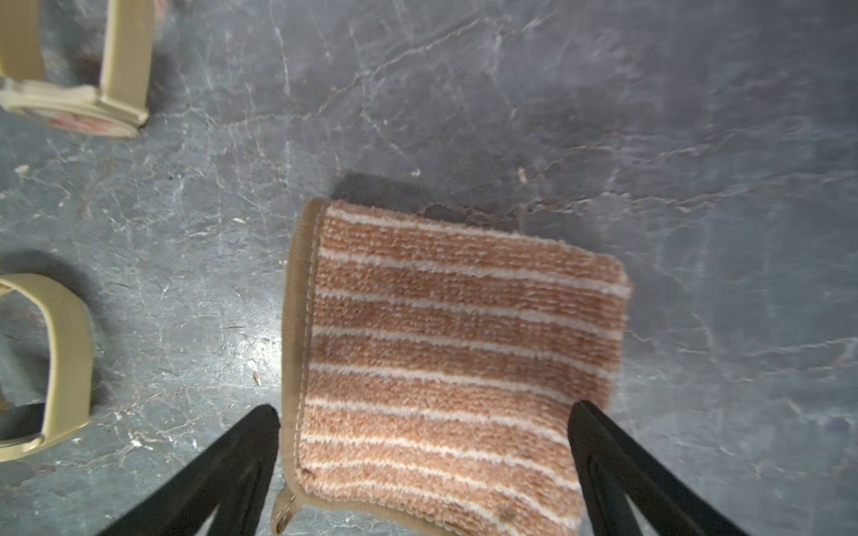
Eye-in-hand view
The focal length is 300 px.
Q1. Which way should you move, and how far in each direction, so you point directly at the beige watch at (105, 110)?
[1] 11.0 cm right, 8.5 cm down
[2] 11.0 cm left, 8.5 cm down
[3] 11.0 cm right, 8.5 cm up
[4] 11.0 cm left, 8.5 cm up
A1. 4

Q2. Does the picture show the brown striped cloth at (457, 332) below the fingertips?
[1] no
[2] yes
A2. 1

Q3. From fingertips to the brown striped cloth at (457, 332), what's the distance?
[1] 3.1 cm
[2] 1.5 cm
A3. 1

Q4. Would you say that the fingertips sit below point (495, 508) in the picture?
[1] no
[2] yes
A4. 1

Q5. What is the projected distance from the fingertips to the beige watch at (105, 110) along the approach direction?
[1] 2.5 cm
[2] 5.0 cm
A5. 2

